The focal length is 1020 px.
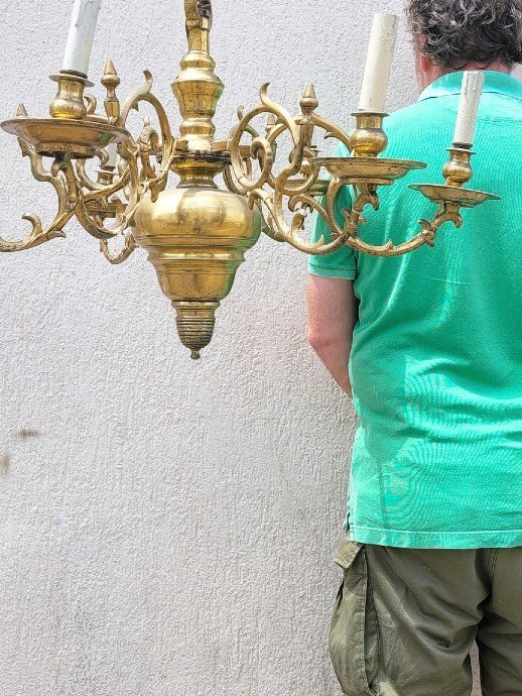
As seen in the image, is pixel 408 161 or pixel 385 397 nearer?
pixel 408 161

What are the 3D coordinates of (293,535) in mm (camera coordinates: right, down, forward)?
(71, 404, 2239)

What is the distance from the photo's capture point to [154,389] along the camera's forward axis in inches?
86.4

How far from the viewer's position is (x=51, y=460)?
218 cm

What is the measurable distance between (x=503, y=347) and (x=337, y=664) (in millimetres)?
634

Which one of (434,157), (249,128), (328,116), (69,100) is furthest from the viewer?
(328,116)

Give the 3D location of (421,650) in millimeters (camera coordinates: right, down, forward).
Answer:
(270, 506, 1749)

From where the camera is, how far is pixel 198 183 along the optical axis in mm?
1176

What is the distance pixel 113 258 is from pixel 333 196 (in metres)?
0.32

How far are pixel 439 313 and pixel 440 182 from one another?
8.5 inches

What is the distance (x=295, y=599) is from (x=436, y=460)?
2.26 feet

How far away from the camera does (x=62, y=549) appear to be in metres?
2.20

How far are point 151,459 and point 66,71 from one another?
4.22ft

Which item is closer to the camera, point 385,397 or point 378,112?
point 378,112

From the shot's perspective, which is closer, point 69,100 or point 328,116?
point 69,100

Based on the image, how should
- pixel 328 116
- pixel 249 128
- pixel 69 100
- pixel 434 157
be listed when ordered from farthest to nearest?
pixel 328 116, pixel 434 157, pixel 249 128, pixel 69 100

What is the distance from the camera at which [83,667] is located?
221cm

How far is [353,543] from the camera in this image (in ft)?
5.97

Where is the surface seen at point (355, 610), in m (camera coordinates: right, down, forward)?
(0.16, 0.45, 1.80)

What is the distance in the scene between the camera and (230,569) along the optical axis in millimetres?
2230

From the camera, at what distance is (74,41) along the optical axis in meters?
1.02

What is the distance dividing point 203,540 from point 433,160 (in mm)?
1006

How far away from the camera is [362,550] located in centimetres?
181
